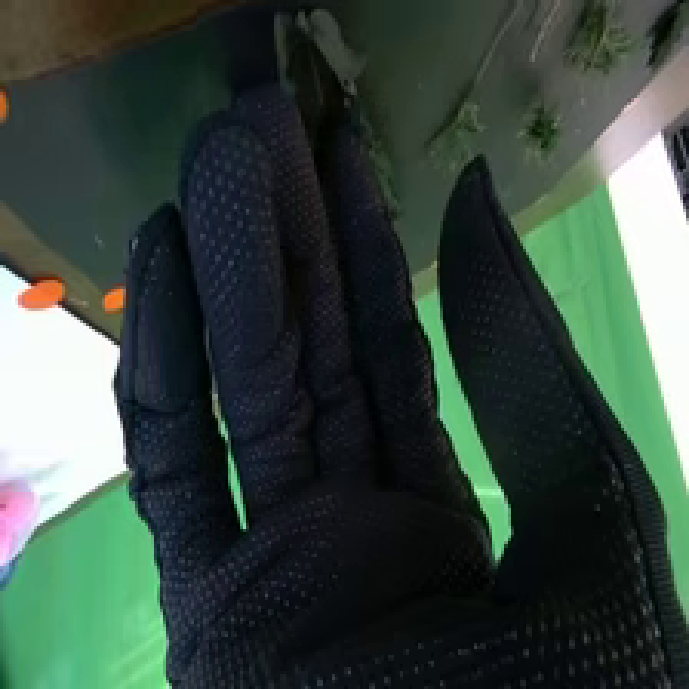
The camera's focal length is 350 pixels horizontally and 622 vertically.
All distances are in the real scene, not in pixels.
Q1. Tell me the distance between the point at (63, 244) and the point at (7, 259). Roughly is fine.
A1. About 17 millimeters

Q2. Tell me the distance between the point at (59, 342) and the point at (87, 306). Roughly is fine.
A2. About 26 millimeters

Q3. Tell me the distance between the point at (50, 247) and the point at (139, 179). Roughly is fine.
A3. About 37 millimeters

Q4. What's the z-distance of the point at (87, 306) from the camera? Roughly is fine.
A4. About 156 millimeters

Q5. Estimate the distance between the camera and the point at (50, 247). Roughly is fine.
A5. About 124 millimeters

